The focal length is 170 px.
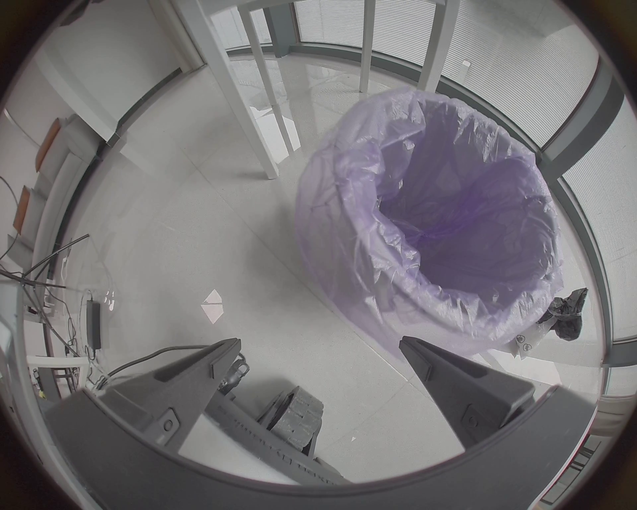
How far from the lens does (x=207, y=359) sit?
0.06 metres

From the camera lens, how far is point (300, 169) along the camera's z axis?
413 millimetres

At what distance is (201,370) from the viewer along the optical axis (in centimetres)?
5.5

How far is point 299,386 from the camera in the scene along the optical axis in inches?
10.28

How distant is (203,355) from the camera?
0.06 metres

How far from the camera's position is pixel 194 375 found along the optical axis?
0.05m

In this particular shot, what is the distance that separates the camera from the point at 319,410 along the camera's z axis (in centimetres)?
20.8
